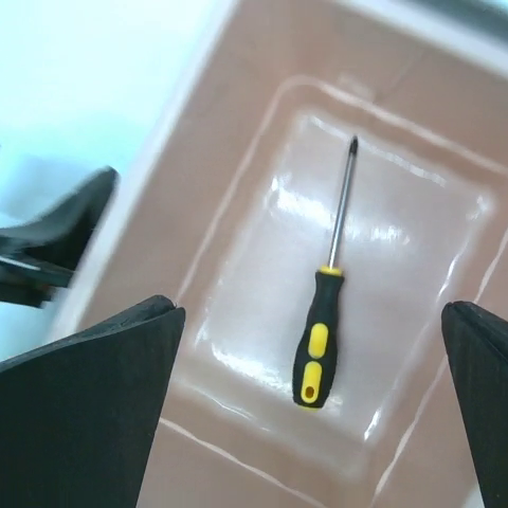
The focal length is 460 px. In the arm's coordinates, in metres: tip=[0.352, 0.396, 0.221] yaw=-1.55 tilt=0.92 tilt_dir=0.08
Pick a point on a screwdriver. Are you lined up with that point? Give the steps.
Screwdriver: pixel (318, 339)
Going straight down, the gripper lands at: (335, 289)
Error right in the image ≈ -0.012 m
Error up in the image ≈ -0.035 m
Image right, in the arm's axes = (cos(yaw), sin(yaw)) = (cos(-1.55), sin(-1.55)) = (0.021, -1.000)
Image up, in the arm's axes = (-sin(yaw), cos(yaw)) = (1.000, 0.021)
Move = error right * image right + error up * image up = -0.012 * (0.021, -1.000) + (-0.035) * (1.000, 0.021) = (-0.035, 0.011) m
Goal = tip + move = (0.352, 0.396) + (-0.035, 0.011) = (0.317, 0.407) m
Length of the move = sqrt((-0.035)^2 + 0.011^2) = 0.037 m
Lined up (within 0.02 m)? 0.037 >= 0.02, so no
